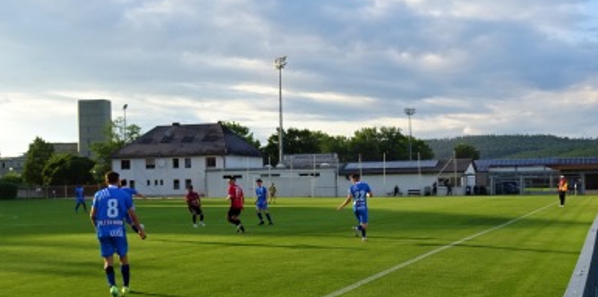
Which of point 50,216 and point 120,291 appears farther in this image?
point 50,216

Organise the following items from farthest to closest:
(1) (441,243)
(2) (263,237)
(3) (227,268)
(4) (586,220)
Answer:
(4) (586,220), (2) (263,237), (1) (441,243), (3) (227,268)

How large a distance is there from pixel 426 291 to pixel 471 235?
32.3ft

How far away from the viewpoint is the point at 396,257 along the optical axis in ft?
49.0

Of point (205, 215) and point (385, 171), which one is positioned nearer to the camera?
point (205, 215)

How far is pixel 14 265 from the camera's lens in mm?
15557

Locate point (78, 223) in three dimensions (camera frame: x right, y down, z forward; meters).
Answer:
(-9.03, 3.07, 31.25)

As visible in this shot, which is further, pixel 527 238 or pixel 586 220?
pixel 586 220

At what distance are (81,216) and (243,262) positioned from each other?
79.4 ft

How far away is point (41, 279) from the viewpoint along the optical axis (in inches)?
517

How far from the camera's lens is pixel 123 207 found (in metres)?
11.1

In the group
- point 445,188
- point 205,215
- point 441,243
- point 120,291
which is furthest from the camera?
point 445,188

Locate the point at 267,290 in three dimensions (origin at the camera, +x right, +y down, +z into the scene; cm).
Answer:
(-45, 210, 1107)

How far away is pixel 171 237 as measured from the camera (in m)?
22.2

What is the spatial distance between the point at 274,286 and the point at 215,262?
13.2ft

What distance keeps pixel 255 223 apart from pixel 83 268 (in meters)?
13.6

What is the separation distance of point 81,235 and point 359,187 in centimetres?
979

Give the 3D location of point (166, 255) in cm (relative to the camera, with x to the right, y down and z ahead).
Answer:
(-292, 238, 1673)

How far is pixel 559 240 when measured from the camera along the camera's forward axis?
59.4 ft

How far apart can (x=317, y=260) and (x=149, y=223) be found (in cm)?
1629

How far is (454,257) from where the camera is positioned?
14712mm

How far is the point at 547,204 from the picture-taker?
40.0 metres

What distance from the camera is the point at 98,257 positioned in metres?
16.5
